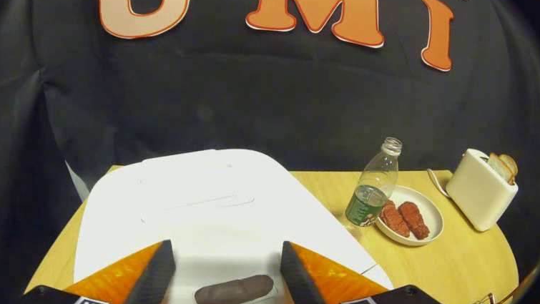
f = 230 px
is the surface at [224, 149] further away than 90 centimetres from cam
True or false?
False
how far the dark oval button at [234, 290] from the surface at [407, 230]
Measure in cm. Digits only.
41.2
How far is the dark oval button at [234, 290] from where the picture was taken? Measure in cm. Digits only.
12.5
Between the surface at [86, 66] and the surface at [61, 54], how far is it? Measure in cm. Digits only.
11.7
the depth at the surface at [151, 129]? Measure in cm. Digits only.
57.0
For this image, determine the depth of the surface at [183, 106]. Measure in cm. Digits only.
53.3
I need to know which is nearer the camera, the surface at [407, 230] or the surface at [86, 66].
surface at [407, 230]
